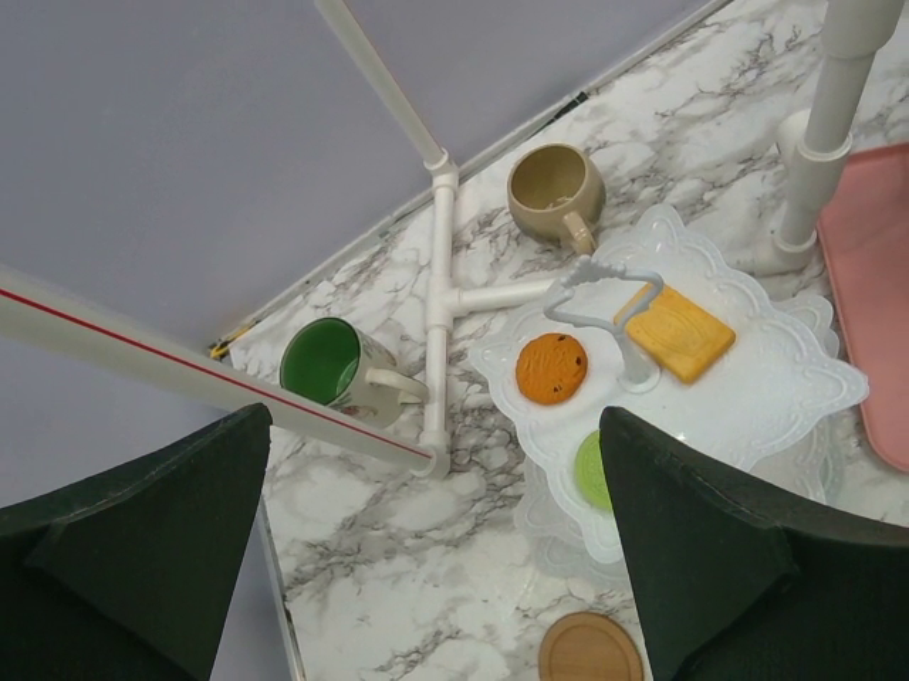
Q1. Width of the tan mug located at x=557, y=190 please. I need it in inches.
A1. Best guess: 4.0 in.

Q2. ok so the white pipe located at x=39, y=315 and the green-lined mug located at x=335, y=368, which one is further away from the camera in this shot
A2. I'd go with the green-lined mug.

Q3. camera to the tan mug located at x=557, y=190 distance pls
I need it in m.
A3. That's 0.616 m.

